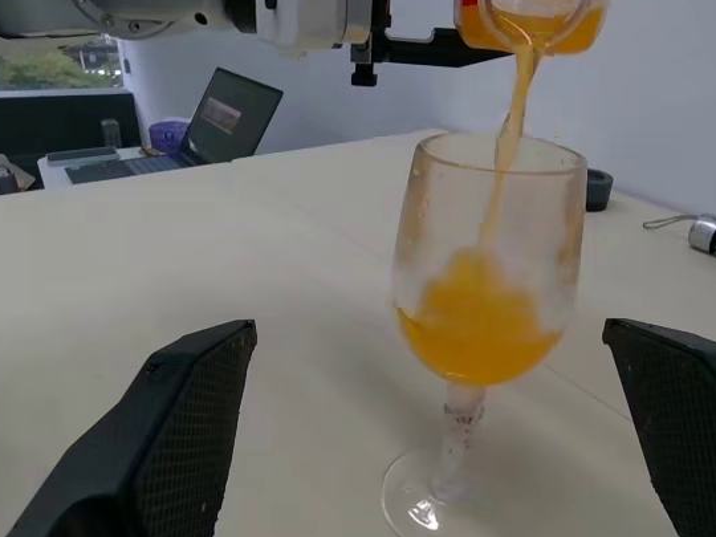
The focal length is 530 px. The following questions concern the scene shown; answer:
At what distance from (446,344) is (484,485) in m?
0.127

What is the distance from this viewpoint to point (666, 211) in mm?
636

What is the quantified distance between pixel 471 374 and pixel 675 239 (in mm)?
495

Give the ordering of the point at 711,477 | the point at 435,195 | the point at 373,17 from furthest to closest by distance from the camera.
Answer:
the point at 373,17, the point at 435,195, the point at 711,477

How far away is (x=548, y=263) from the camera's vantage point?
173 mm

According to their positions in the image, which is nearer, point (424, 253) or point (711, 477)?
point (711, 477)

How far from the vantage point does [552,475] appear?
277mm

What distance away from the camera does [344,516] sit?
0.255 m

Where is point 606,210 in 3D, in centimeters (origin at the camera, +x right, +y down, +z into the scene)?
(30.9, -7.3, 63.9)

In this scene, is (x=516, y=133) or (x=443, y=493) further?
(x=443, y=493)

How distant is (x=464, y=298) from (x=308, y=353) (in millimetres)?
212

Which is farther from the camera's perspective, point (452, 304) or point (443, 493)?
point (443, 493)

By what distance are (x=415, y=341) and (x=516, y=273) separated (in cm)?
4.8

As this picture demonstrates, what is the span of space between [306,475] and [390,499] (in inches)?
1.83

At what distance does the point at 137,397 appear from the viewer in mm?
70

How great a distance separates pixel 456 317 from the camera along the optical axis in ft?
0.596

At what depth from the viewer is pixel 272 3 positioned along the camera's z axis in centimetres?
22.0

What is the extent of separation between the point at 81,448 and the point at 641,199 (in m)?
0.742

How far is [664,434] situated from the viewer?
0.080 m

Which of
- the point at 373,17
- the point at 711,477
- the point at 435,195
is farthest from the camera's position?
the point at 373,17

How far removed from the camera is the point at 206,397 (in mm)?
77

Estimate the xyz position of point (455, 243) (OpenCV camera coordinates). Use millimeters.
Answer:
(33, -8, 175)

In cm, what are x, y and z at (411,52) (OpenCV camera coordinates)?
(2.5, -10.0, 24.4)
